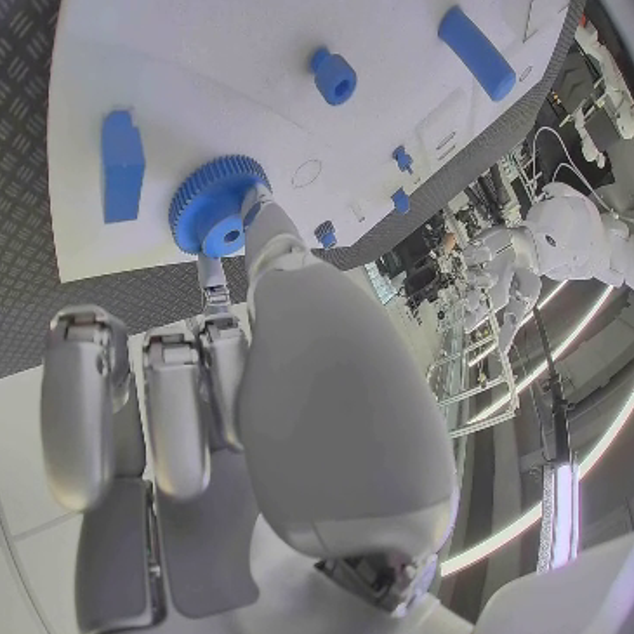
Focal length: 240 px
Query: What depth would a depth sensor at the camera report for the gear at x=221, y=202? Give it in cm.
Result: About 10.5 cm
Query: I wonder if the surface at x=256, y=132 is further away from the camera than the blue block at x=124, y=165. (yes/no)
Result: Yes
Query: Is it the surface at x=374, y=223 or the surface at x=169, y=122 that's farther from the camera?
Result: The surface at x=374, y=223
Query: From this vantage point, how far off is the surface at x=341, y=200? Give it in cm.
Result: About 22.4 cm
